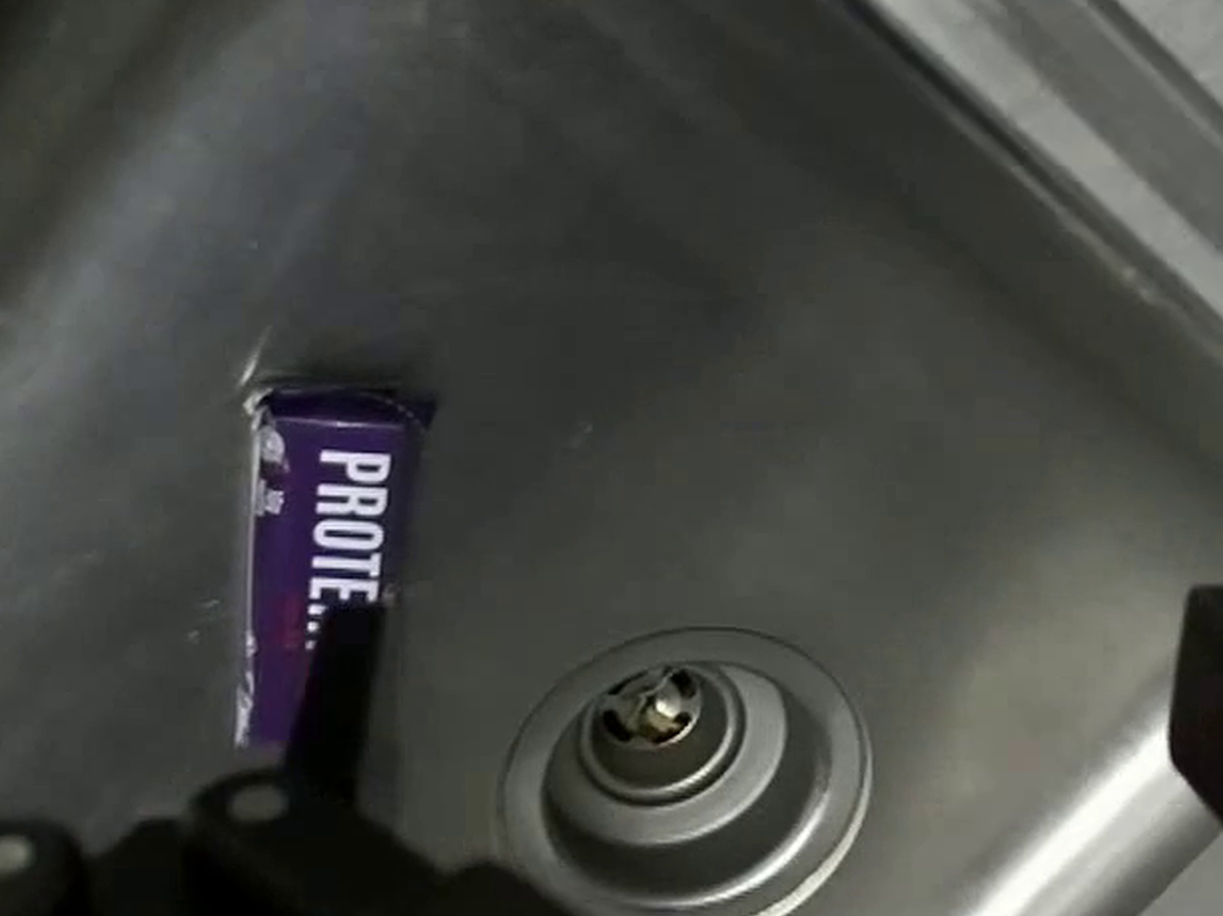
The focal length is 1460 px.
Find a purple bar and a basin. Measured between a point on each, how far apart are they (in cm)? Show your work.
Purple bar: at (342, 438), depth ≈ 36.0 cm
Basin: at (411, 114), depth ≈ 34.8 cm
Gap in the image plane ≈ 7.9 cm
Depth gap = 36.0 − 34.8 = 1.2 cm
Total distance = √(gap in the image plane² + depth gap²) = √(7.9² + 1.2²) = 8.0 cm
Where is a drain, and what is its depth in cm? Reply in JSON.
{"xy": [687, 767], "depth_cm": 45.4}
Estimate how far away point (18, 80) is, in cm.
32.2
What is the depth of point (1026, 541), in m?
0.425
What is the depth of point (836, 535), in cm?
41.6
